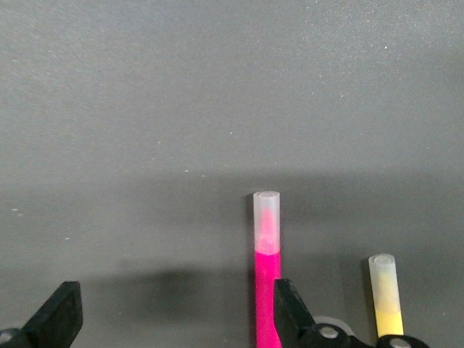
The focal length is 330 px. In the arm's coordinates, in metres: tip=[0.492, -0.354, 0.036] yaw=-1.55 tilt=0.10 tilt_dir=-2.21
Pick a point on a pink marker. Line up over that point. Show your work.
Pink marker: pixel (266, 200)
Going straight down, the gripper lands at: (177, 267)
Gap right in the picture ≈ 0.054 m
Gap up in the picture ≈ 0.042 m
Picture right, in the arm's axes = (cos(yaw), sin(yaw)) = (cos(-1.55), sin(-1.55)) = (0.021, -1.000)
Picture up, in the arm's axes = (-sin(yaw), cos(yaw)) = (1.000, 0.021)
Move = gap right * picture right + gap up * picture up = 0.054 * (0.021, -1.000) + 0.042 * (1.000, 0.021) = (0.043, -0.053) m
Target = tip + move = (0.492, -0.354) + (0.043, -0.053) = (0.535, -0.407) m
Distance to move = sqrt(0.043^2 + (-0.053)^2) = 0.068 m
Lined up to begin with (within 0.02 m)? 0.068 >= 0.02, so no
